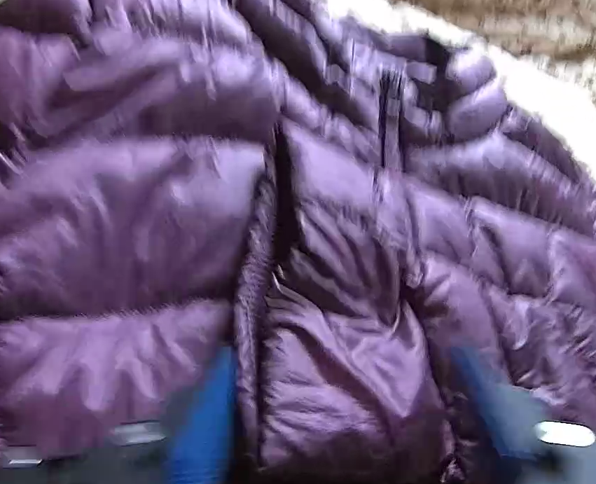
the spot at (14, 11) camera depth: 13.2cm.
the spot at (164, 12) camera depth: 16.6cm.
the spot at (583, 297) camera depth: 19.5cm.
the spot at (173, 331) camera depth: 12.7cm.
the spot at (169, 45) camera depth: 16.1cm.
